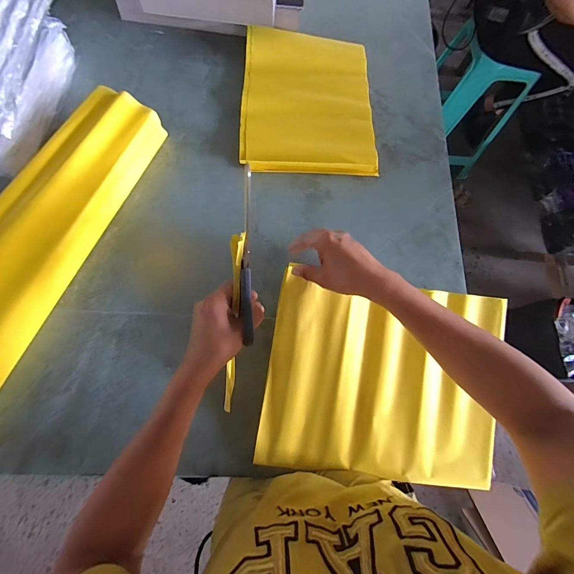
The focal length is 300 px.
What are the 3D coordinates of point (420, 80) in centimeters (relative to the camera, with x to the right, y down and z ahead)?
(30.1, -46.8, 67.2)

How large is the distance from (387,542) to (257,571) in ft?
0.337

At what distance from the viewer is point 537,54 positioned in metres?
1.035

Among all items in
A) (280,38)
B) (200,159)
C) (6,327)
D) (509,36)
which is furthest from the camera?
(509,36)

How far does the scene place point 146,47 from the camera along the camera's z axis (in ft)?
2.130

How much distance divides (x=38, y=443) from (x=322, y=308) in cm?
45.2

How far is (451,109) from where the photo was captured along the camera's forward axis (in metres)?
1.334

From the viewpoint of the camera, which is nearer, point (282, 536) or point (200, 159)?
point (282, 536)

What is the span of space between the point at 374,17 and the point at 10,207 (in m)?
0.878

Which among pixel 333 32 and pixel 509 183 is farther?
pixel 509 183

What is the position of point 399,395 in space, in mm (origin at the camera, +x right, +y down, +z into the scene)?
(167, 161, 439)

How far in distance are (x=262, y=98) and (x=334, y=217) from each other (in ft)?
0.950

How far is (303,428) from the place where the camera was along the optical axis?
1.435 feet

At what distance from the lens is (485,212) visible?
1527 millimetres

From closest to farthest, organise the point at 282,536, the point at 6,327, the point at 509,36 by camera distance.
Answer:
the point at 282,536 < the point at 6,327 < the point at 509,36

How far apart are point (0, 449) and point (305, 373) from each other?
0.451 metres

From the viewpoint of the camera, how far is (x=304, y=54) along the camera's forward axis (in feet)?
2.144

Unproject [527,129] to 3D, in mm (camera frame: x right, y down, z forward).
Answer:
(1168, -765, 1447)

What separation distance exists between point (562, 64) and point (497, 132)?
14.85 inches

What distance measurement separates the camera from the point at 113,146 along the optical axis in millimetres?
503

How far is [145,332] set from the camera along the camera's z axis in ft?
1.587

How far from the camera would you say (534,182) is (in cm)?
146.2

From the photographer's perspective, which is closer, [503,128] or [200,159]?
[200,159]
